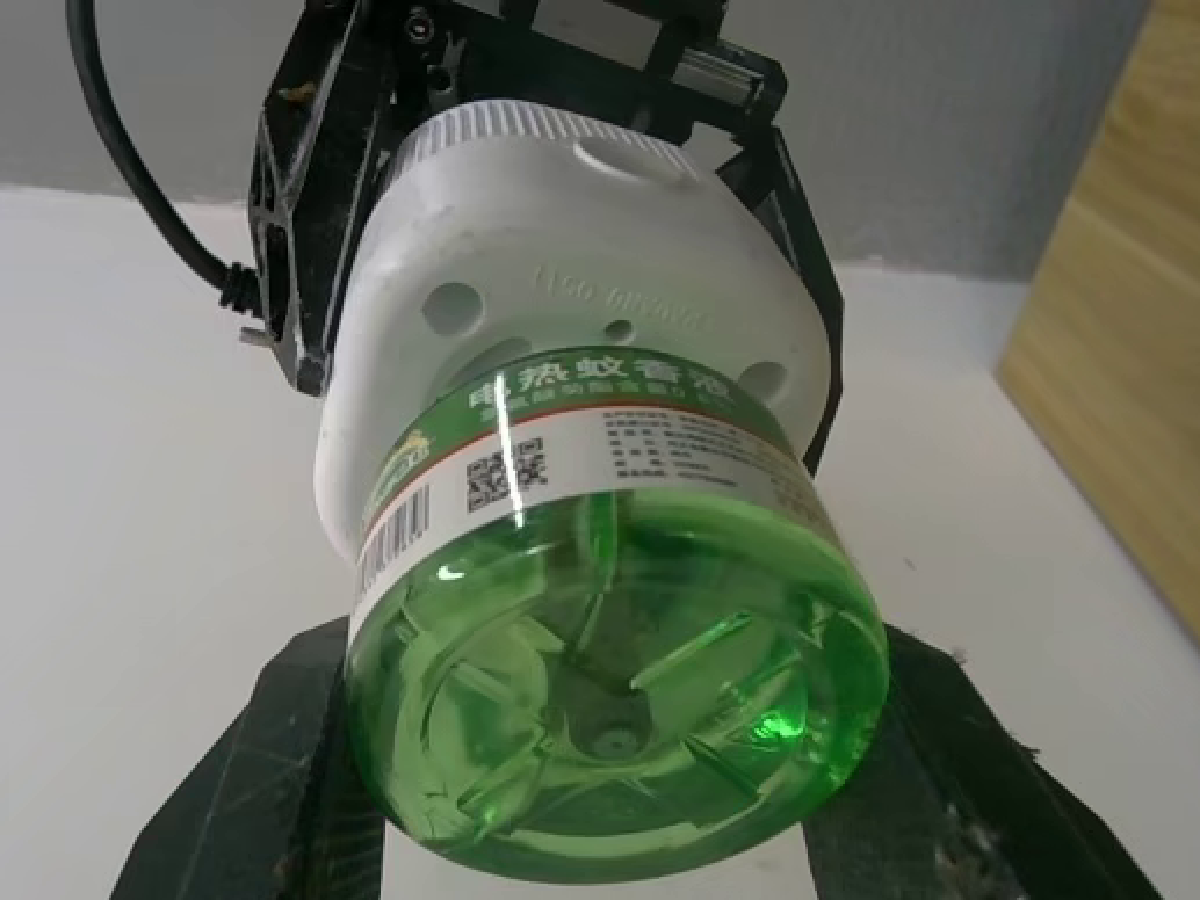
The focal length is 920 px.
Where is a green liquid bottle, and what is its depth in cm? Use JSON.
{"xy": [616, 662], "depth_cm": 7.0}
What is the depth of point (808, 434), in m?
0.099
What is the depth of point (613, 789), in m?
0.077
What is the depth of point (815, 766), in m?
0.072
